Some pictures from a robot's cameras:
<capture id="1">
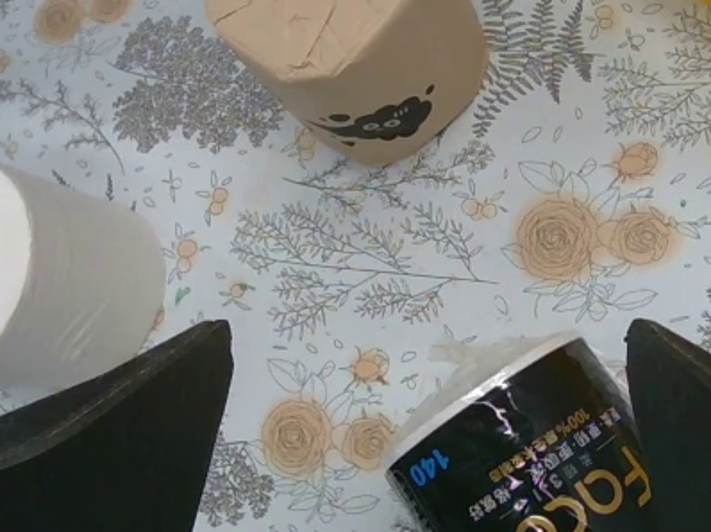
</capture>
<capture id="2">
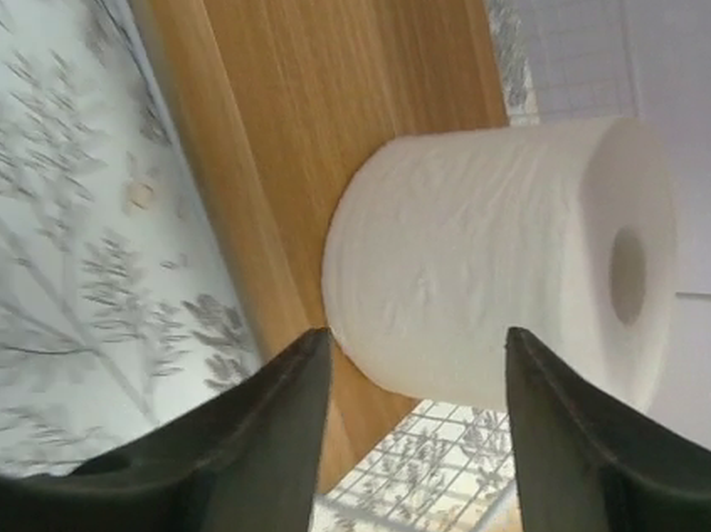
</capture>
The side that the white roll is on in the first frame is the left.
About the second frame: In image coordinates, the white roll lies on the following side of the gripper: right.
